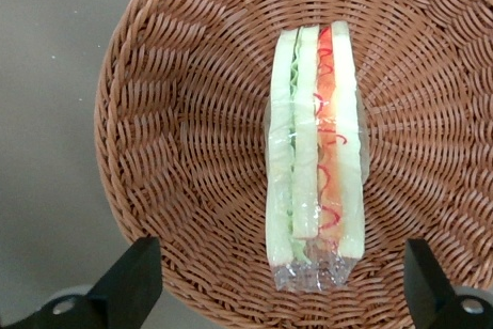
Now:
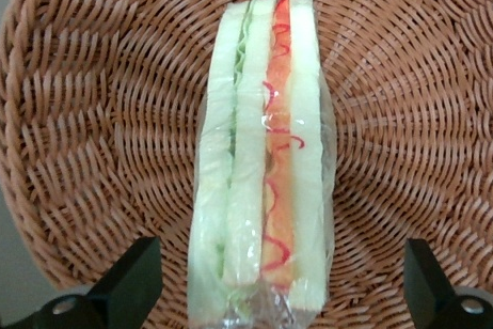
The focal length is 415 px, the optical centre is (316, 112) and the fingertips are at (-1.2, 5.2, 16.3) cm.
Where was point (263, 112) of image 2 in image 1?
[314, 116]
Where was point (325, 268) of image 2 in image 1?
[363, 230]
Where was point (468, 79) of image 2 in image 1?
[468, 94]
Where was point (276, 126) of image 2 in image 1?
[325, 127]
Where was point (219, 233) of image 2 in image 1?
[288, 202]
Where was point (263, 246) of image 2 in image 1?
[320, 212]
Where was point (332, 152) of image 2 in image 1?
[366, 147]
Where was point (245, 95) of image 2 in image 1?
[301, 103]
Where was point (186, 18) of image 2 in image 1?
[244, 40]
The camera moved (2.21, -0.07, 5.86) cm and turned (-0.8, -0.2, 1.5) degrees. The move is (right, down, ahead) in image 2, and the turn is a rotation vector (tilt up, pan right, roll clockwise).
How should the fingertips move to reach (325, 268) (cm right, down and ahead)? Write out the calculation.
In image 1: (363, 230)
Lens distortion: small
With the camera's turn undone = (363, 230) rotated by (0.8, 0.2, -1.5) degrees = (367, 223)
Disparity in y = 223 − 268 = -45 px
Pixels from centre = 223 − 112 = 111 px
Depth = (focal length × move down − pixels from centre × move ahead) / disparity = (415 × (-0.07) − 111 × 5.86) / (-45) = (-29.05 − 650.46) / (-45) = -679.51 / (-45) = 15.1 cm
Right of the camera = (x − centre x) × depth / focal length = (325 − 316) × 15.1 / 415 = 0.3 cm
Down from the camera = (y − centre y) × depth / focal length = (268 − 112) × 15.1 / 415 = 5.7 cm
From the fingertips = (right, down, depth) − fingertips = (0.3, 5.7, 15.1) − (-1.2, 5.2, 16.3) = (1.5, 0.5, -1.2) cm
Would the fingertips close on that exact spot? yes
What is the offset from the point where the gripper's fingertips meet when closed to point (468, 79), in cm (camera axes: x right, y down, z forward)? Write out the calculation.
In image 1: (468, 94)
Lens distortion: small
With the camera's turn undone = (468, 94) rotated by (0.8, 0.2, -1.5) degrees = (469, 84)
Disparity in y = 84 − 79 = 5 px, too small to triangulate
Depth ≈ 23.9 cm
Right of the camera = (x − centre x) × depth / focal length = (468 − 316) × 23.9 / 415 = 8.8 cm
Down from the camera = (y − centre y) × depth / focal length = (79 − 112) × 23.9 / 415 = -1.9 cm
From the fingertips = (right, down, depth) − fingertips = (8.8, -1.9, 23.9) − (-1.2, 5.2, 16.3) = (10.0, -7.1, 7.6) cm
Would the fingertips close on that exact spot? no
